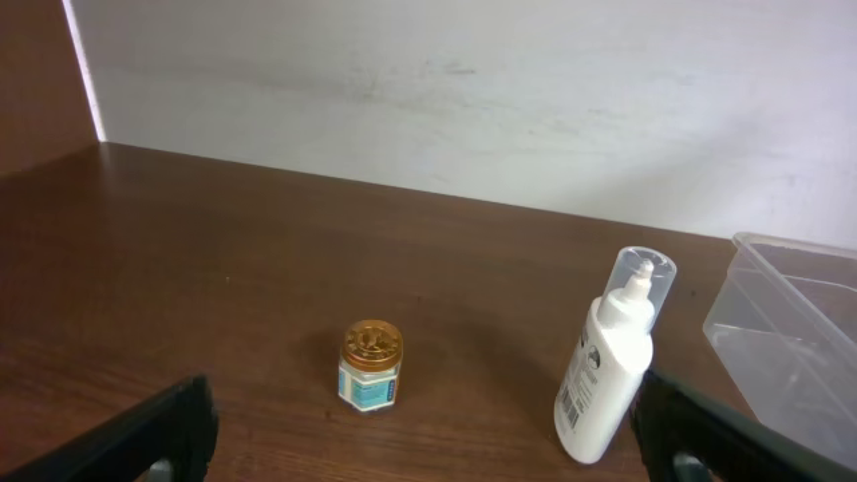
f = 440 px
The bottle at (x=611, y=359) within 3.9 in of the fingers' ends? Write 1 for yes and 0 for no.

0

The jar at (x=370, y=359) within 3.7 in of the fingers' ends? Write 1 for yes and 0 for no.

0

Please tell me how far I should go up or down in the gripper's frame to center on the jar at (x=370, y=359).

4.4 in down

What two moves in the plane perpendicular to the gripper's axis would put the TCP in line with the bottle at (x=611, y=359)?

3.8 in to the right and 3.4 in down

